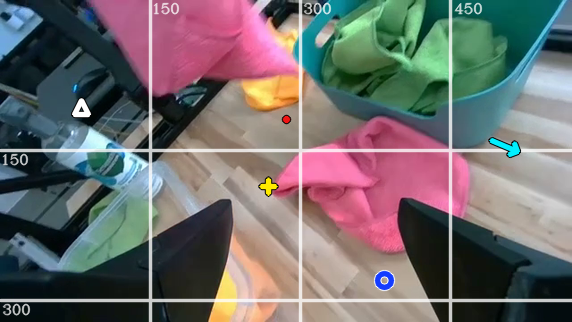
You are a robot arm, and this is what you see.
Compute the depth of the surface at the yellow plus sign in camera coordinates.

46.5 cm

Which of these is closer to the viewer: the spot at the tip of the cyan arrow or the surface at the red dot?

The spot at the tip of the cyan arrow

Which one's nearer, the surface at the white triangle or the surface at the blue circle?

The surface at the blue circle

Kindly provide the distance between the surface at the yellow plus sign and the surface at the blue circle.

22.2 cm

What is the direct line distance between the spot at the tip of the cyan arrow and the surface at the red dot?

34.1 cm

